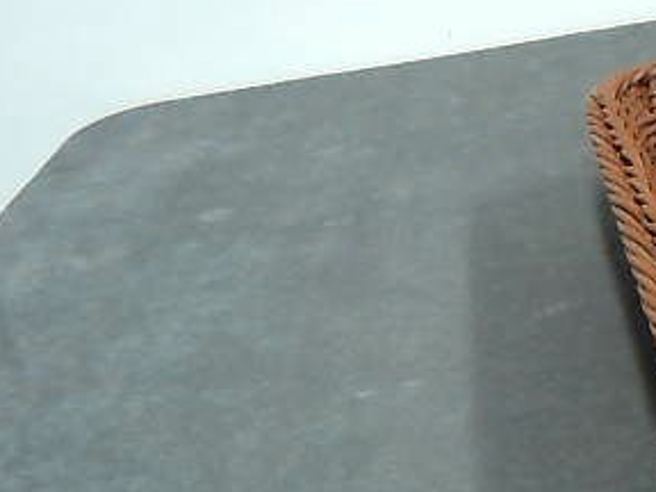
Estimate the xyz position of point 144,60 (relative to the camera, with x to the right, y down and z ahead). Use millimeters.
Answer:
(-118, -121, 733)

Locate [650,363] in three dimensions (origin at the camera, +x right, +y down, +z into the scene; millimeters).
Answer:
(111, 40, 347)

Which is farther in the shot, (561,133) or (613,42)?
(613,42)

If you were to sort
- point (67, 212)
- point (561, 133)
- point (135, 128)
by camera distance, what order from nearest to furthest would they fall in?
point (561, 133), point (67, 212), point (135, 128)

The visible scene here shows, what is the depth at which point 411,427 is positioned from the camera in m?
0.349

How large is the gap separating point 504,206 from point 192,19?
31.1 centimetres

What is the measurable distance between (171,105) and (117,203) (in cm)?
16.5

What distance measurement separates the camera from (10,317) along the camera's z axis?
495 millimetres

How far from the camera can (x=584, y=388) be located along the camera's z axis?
0.345 metres

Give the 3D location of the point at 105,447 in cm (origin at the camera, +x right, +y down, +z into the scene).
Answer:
(-7.8, 7.2, 38.2)

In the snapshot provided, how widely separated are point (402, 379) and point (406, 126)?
0.269 m

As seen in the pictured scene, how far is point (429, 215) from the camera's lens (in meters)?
0.496

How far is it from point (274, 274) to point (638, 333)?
0.581 ft

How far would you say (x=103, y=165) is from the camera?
0.674m

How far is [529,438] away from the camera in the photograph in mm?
328

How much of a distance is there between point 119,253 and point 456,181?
0.169m

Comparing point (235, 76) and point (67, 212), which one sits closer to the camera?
point (67, 212)

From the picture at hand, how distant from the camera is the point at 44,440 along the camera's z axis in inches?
15.59

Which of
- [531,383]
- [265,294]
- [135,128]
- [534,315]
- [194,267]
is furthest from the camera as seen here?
[135,128]

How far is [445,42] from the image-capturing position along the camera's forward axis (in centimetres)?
70.8

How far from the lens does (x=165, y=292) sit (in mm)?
484

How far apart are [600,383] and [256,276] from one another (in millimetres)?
186
